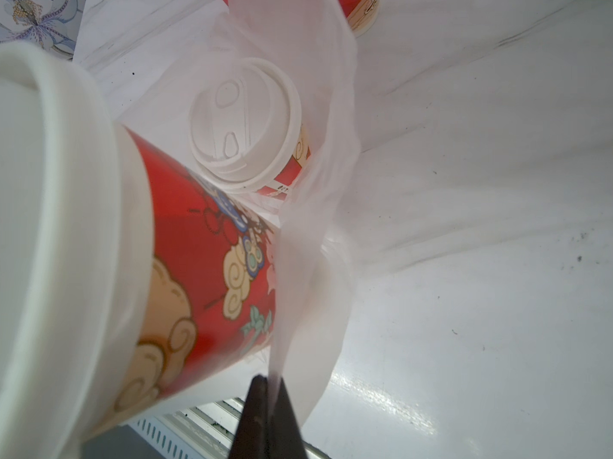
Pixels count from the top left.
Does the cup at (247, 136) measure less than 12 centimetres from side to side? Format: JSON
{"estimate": true}

